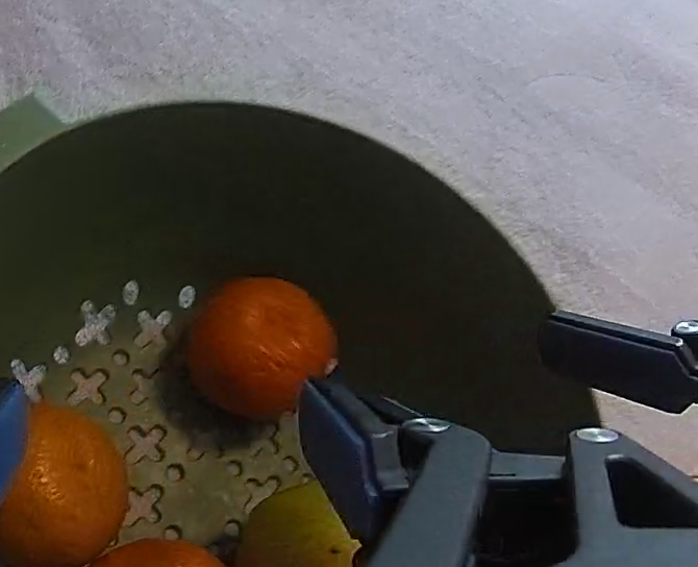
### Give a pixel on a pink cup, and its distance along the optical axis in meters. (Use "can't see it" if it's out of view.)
can't see it

### At which pixel can you see a yellow-green lemon, and how far away, in meters? (Use "can't see it" if it's out of view.)
x=298, y=540, 0.197 meters

